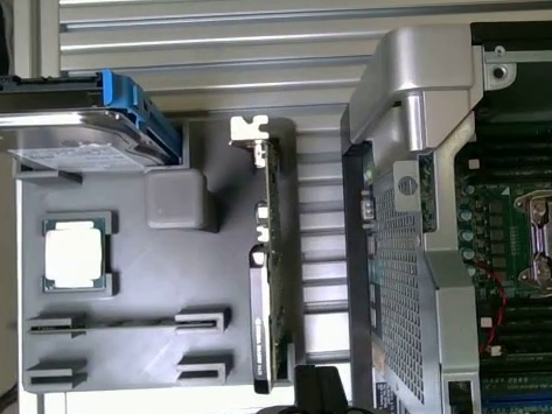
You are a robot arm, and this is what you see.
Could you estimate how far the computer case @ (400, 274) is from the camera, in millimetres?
257 millimetres
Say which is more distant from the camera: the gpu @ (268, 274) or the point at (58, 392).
the point at (58, 392)
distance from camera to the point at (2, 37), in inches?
48.7 inches
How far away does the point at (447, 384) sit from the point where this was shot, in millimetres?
193 millimetres
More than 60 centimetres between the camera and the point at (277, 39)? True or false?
false
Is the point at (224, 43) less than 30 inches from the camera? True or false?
true
